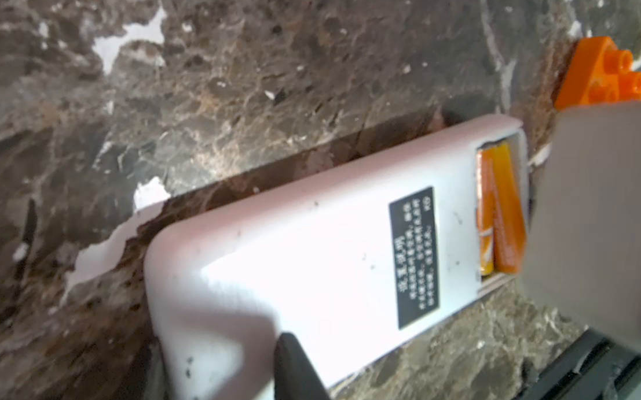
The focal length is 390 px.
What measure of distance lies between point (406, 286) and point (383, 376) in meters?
0.048

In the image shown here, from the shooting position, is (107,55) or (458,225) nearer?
(107,55)

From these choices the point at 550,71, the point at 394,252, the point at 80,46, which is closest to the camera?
the point at 80,46

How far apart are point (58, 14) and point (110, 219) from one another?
4.5 centimetres

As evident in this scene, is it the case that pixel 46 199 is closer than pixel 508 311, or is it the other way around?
pixel 46 199

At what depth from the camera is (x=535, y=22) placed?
17.4 centimetres

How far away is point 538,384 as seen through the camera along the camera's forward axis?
0.749 ft

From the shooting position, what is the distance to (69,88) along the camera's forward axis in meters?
0.073

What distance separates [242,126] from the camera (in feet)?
0.336

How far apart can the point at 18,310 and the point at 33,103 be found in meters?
0.044

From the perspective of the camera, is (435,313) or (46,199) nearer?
(46,199)

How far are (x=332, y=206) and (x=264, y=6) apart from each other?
0.172 ft

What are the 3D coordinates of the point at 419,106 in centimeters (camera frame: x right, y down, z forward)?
(3.2, -3.1, 14.3)

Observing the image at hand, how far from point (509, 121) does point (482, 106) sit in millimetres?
19

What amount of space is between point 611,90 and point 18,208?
8.56 inches

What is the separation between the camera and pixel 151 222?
9.2 cm

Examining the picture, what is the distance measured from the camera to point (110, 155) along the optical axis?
8.2 centimetres

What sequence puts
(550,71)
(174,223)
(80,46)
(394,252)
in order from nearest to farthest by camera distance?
1. (80,46)
2. (174,223)
3. (394,252)
4. (550,71)

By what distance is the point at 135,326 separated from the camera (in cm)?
9.6

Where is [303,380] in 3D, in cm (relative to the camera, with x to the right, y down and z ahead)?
(-0.5, 3.3, 8.4)

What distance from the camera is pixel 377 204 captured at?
4.46 inches

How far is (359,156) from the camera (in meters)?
0.131

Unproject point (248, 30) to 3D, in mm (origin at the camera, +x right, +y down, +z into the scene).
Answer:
(-18, -42, 97)
